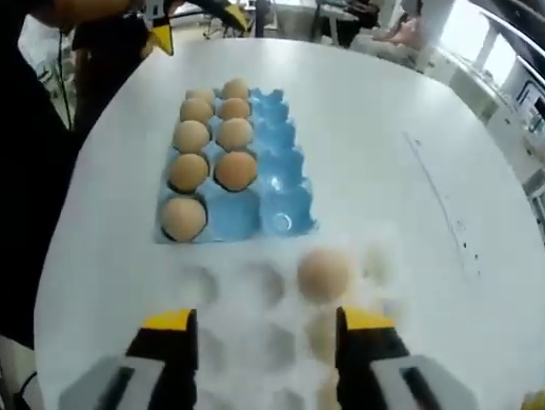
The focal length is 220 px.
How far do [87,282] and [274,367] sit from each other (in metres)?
0.198

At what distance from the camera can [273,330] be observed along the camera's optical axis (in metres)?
0.140

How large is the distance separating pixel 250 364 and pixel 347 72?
58.7cm

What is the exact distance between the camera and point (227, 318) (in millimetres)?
142

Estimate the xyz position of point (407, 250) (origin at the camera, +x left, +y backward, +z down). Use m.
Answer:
(-0.155, -0.217, 0.052)

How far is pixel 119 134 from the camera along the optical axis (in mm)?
272

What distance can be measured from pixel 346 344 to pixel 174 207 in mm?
157

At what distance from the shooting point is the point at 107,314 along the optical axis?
148mm

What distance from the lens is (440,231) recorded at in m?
0.236

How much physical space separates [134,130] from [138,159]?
2.88 inches

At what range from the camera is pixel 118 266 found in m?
0.176

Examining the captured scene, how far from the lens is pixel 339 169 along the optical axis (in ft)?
0.880

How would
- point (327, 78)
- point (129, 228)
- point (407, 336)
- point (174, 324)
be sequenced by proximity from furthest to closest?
1. point (327, 78)
2. point (129, 228)
3. point (407, 336)
4. point (174, 324)

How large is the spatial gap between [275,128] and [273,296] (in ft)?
0.629

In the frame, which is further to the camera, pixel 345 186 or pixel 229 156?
pixel 345 186

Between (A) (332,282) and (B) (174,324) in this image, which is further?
(A) (332,282)

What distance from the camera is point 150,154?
0.833 feet

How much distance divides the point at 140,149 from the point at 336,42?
217.5cm

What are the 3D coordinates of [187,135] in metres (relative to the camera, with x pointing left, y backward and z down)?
(0.086, -0.205, -0.071)

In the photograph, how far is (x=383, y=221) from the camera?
233mm

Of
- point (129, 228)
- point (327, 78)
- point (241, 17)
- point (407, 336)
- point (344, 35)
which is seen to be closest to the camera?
point (407, 336)

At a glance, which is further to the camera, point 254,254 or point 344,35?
point 344,35

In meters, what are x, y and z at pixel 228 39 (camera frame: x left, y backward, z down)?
(0.130, -0.529, -0.506)
